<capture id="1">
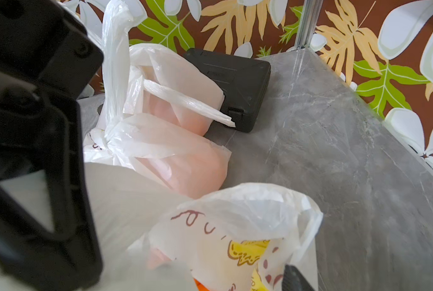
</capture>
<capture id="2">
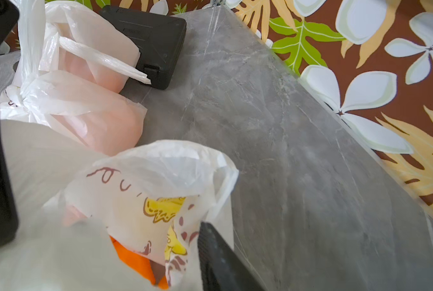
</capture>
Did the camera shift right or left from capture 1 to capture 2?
Right

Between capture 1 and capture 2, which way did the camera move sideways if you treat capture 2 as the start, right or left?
Left

